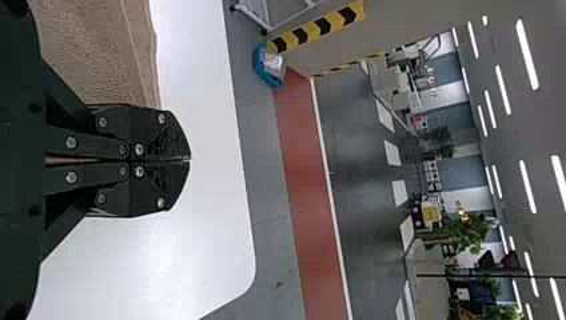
From the viewpoint of this photo, the towel seen at (100, 52) is 1 ft away.
Subtracting the depth of point (366, 298) from that of point (475, 56) gives 19 ft.
The distance from the camera to point (271, 134) is 7 ft.
The direct distance between point (366, 298) and point (178, 34) works out to 12 ft.
From the viewpoint of this photo, point (414, 252) is 22 ft away.
Point (543, 136) sits 17 ft from the camera.
